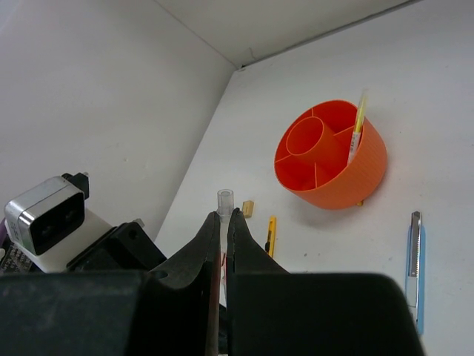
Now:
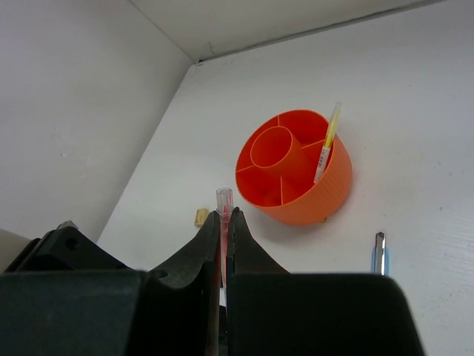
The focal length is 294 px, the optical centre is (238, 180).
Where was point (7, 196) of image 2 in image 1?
hidden
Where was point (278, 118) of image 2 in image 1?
[312, 110]
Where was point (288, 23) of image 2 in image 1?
[323, 21]
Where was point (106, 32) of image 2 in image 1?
[158, 49]
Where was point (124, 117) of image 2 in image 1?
[176, 124]
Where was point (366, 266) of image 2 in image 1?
[402, 245]
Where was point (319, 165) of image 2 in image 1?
[351, 150]
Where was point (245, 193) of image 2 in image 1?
[283, 181]
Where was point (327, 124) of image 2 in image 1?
[356, 110]
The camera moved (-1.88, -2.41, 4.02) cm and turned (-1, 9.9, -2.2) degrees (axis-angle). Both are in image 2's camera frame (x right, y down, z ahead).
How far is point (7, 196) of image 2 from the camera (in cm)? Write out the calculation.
Match in image 1: hidden, so can't triangulate
Depth ≈ 66.0 cm
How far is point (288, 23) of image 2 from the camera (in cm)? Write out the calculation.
Match in image 1: (323, 21)
Lens distortion: small
With the camera's turn undone = (323, 21) rotated by (1, -9.9, 2.2) degrees = (277, 22)
Disparity in x = 277 - 288 = -11 px
Pixels from centre = 277 - 238 = 39 px
Depth = (focal length × move right - pixels from centre × move ahead) / disparity = (294 × (-1.88) - 39 × 4.02) / (-11) = (-552.72 - 156.78) / (-11) = -709.5 / (-11) = 64.5 cm
